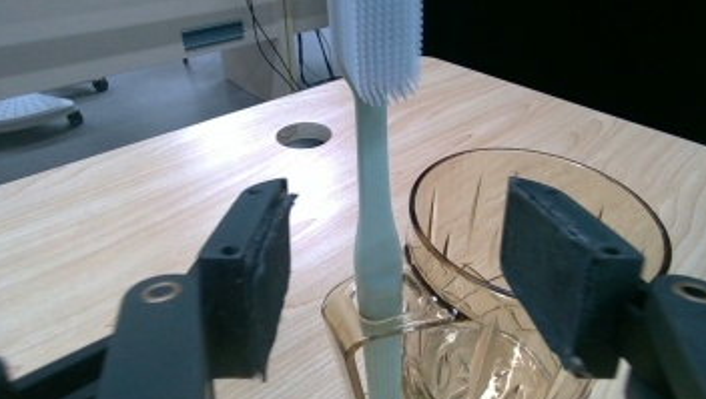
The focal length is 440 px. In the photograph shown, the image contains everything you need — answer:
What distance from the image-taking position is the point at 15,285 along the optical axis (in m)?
0.247

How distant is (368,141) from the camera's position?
0.089 metres

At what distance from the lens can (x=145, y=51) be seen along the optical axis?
132.7cm

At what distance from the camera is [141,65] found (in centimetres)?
133.9

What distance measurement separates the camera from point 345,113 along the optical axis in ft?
1.399

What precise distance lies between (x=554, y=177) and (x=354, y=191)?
172 mm

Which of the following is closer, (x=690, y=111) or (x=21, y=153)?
(x=690, y=111)

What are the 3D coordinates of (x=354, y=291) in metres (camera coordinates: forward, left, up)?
(0.127, 0.000, -0.027)

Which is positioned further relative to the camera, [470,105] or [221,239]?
[470,105]

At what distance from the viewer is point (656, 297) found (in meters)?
0.064

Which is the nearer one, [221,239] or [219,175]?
[221,239]

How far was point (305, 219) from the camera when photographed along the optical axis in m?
0.294

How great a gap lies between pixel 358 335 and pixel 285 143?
10.96 inches

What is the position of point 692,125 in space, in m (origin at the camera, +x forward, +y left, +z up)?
(0.913, -0.720, 0.157)

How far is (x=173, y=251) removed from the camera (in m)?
0.270

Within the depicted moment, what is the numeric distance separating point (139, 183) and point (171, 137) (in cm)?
7.3

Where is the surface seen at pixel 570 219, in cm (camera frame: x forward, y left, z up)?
(8.0, -4.0, -0.4)

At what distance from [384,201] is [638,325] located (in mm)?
51

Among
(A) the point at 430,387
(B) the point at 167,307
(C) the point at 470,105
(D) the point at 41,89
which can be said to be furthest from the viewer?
(D) the point at 41,89

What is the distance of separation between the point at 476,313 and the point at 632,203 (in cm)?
7.2

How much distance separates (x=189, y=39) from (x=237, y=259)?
59.73 inches

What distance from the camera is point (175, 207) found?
0.306m

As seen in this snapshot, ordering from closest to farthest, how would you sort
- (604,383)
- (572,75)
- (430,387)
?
(430,387)
(604,383)
(572,75)
